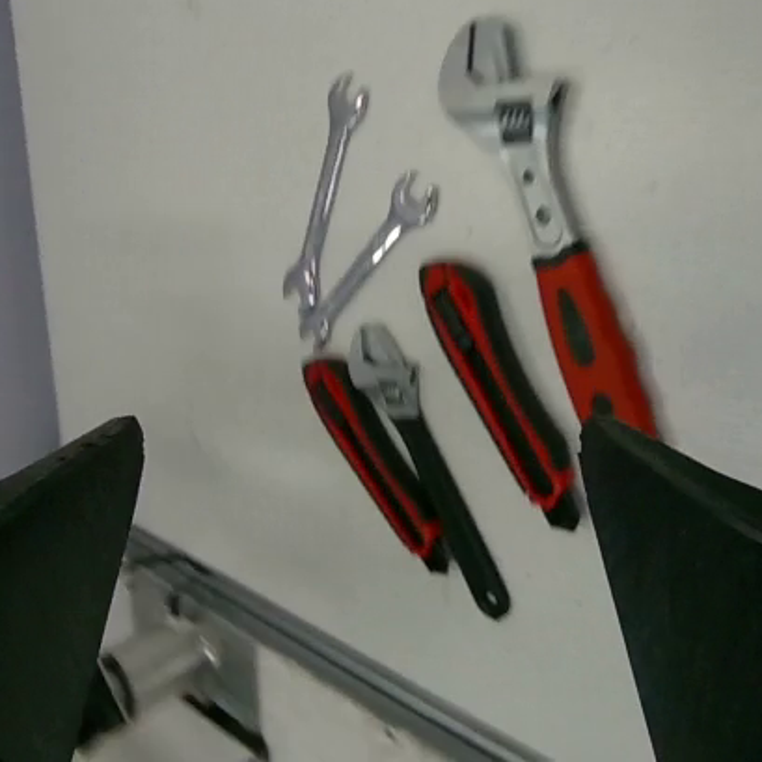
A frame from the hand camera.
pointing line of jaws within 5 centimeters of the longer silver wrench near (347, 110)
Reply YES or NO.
NO
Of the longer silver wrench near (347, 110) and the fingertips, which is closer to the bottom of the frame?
the fingertips
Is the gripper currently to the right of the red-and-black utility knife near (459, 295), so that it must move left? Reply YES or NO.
NO
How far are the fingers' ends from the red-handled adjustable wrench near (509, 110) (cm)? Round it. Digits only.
25
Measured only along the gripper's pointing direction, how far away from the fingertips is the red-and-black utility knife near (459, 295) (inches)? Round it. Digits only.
7
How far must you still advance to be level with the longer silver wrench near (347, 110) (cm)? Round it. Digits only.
31
